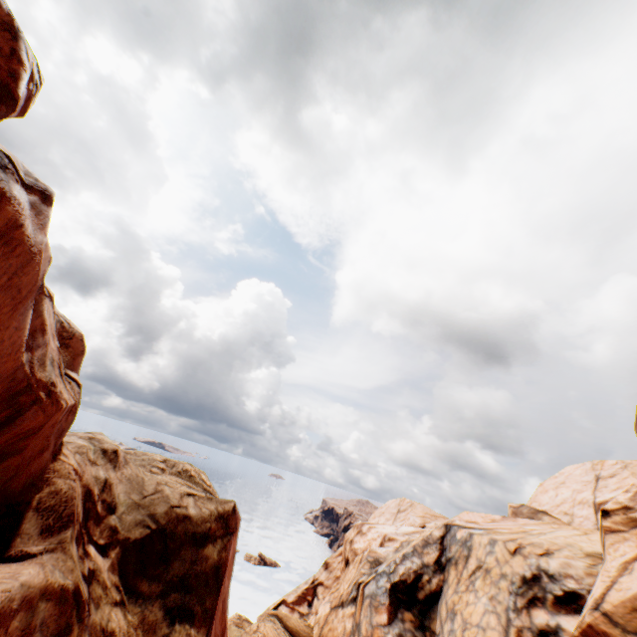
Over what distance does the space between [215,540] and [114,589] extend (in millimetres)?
3173

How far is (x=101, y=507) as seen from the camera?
912 centimetres

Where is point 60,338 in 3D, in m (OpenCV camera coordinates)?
(-8.04, 0.64, 9.91)

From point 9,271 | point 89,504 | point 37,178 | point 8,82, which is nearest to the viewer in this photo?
point 9,271

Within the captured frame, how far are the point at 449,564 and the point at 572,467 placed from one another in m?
34.3

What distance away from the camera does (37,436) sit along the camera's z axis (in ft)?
21.7

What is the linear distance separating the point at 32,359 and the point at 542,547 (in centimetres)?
2455

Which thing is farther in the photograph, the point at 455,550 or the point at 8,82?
the point at 455,550

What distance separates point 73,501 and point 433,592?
23.2m

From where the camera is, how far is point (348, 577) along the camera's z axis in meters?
30.1

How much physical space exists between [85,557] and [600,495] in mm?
49107

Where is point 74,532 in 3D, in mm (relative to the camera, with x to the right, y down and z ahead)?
(-5370, 4714, 7000)

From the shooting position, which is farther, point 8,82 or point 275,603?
point 275,603

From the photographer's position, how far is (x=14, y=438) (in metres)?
5.88

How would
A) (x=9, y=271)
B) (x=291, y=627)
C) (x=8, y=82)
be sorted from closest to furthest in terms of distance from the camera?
(x=9, y=271) < (x=8, y=82) < (x=291, y=627)

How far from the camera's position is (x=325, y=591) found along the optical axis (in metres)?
63.6

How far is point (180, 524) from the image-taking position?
1030 cm

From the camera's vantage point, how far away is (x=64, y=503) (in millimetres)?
6930

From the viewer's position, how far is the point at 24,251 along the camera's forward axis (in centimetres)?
487

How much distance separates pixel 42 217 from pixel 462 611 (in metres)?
25.3

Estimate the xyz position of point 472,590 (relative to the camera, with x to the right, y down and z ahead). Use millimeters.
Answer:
(8683, 15371, 17984)

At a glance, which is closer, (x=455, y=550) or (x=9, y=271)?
(x=9, y=271)

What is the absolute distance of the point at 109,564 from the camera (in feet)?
26.7
